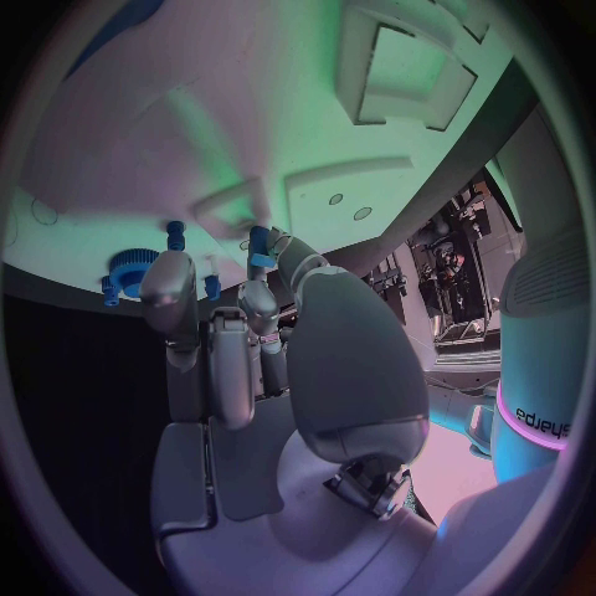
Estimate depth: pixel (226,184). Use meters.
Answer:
Roughly 0.091 m from the viewpoint.
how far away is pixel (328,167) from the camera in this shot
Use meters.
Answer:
Estimated at 0.103 m.
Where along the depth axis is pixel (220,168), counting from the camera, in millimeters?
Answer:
Close to 79 mm.
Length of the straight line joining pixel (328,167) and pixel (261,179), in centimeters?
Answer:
Roughly 4.7 cm.
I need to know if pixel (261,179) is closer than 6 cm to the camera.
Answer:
No
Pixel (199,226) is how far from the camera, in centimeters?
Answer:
The depth is 11.3 cm.
